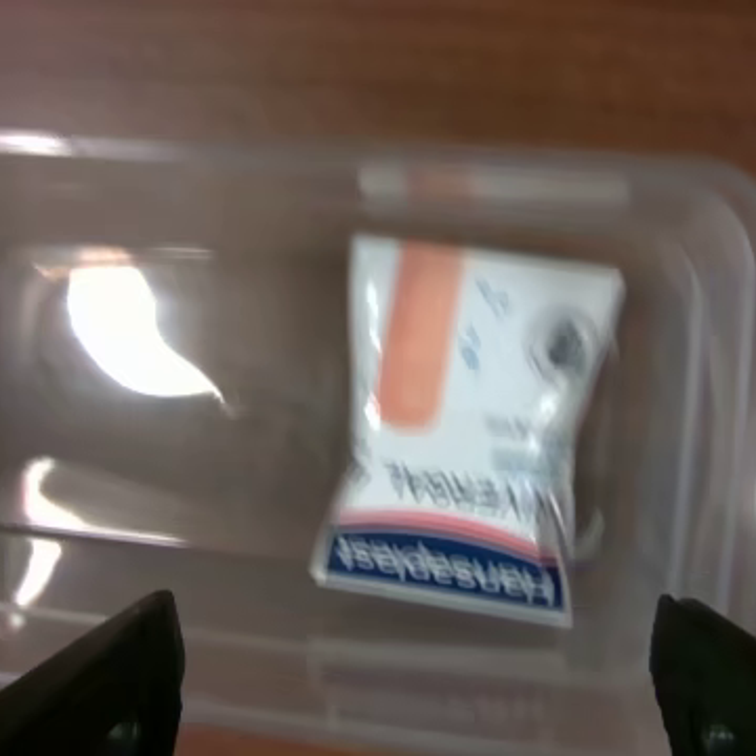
The gripper's remaining advance to be level with the container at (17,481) is 153 millimetres.
To grasp the container, the jaws have to slide left.
